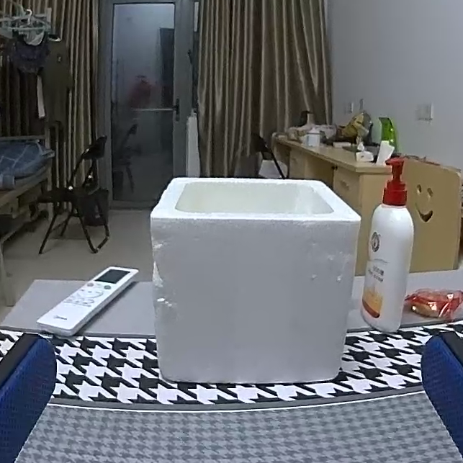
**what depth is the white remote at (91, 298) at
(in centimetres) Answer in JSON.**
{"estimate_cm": 51.8}

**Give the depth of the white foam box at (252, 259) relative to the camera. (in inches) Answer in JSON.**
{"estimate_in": 14.2}

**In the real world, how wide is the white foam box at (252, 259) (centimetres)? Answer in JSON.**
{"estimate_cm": 16.9}

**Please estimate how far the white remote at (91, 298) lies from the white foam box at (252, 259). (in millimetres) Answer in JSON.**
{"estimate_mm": 257}

